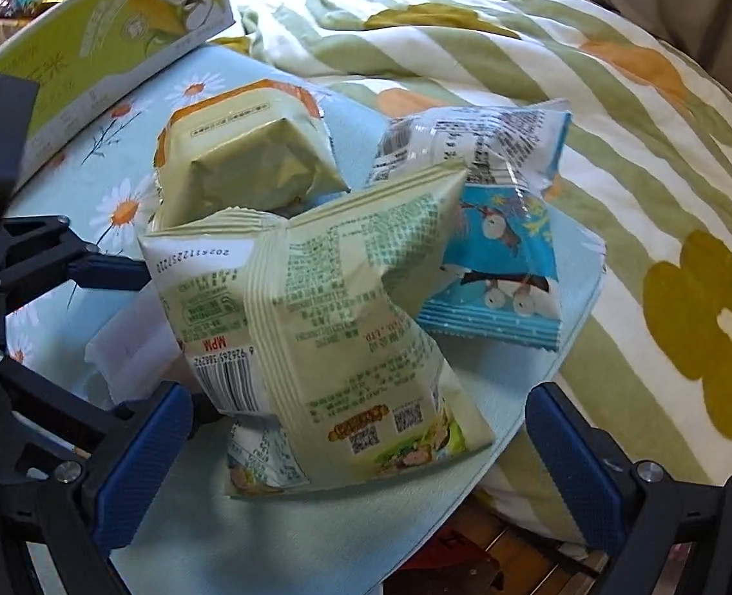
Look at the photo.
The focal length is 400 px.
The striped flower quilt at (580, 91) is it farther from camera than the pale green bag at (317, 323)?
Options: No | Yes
Yes
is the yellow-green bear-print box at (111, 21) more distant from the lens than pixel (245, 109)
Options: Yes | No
Yes
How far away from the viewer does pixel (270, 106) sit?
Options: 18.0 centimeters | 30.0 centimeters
18.0 centimeters
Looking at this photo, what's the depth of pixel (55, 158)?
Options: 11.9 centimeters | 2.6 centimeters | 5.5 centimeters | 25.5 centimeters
25.5 centimeters
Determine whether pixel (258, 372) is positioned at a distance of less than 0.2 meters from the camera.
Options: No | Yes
Yes
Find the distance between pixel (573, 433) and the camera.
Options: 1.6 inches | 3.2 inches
3.2 inches
